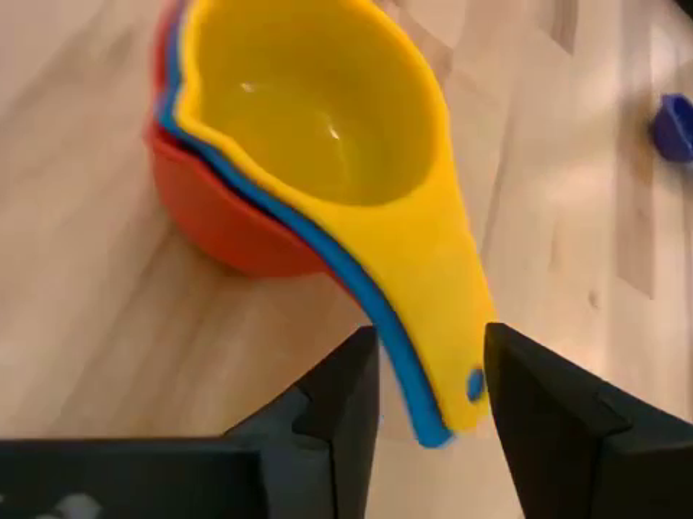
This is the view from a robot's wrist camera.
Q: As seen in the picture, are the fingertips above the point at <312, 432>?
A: yes
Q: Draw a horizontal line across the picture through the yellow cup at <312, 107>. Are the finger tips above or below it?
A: below
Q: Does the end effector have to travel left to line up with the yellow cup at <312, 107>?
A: yes
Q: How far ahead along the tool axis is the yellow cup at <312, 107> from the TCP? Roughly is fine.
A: approx. 7 cm
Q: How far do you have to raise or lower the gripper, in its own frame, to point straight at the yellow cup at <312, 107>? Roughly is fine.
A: 5 cm up
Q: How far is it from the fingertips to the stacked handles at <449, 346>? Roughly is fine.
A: approx. 2 cm
